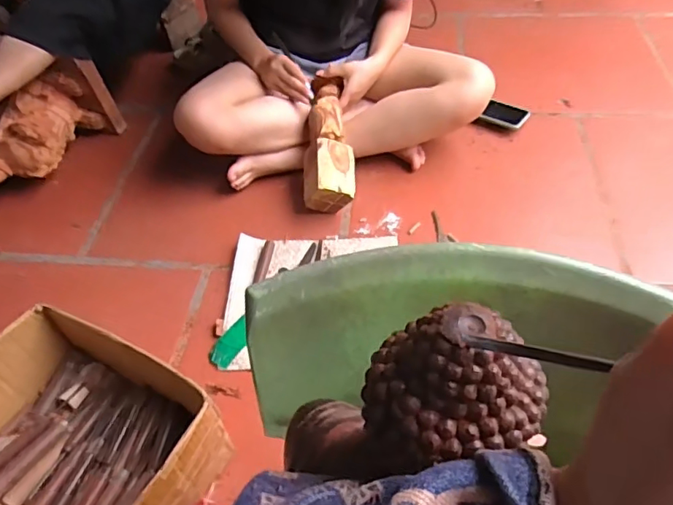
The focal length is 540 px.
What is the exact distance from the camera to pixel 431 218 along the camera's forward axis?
1045 mm

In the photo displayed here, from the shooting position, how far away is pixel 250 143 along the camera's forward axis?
1.035 m

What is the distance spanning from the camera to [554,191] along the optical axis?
1061 millimetres

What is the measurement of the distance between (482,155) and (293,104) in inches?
15.84

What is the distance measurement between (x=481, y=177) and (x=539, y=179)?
0.117m

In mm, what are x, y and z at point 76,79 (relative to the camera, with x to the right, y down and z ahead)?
(-540, -360, 1117)

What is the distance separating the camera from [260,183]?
1111mm

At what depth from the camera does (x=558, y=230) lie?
0.999 metres

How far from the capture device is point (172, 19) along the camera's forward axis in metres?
1.461

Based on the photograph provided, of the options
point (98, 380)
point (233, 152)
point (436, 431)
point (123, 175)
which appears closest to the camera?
point (436, 431)

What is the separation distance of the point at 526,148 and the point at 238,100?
0.601 m

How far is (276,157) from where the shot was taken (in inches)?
42.68

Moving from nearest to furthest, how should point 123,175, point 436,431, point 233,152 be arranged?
point 436,431
point 233,152
point 123,175

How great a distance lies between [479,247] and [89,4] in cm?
101.9

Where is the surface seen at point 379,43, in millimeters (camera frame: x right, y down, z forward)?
(91, -447, 1152)

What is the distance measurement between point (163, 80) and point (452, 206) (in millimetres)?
862

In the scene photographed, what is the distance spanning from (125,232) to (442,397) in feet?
3.293

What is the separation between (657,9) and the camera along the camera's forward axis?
58.26 inches

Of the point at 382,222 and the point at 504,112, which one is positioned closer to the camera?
the point at 382,222

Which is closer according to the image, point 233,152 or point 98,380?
point 98,380

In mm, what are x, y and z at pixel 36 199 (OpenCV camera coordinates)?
(-615, -108, 1101)

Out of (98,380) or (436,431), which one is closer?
(436,431)

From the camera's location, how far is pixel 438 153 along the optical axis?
3.712ft
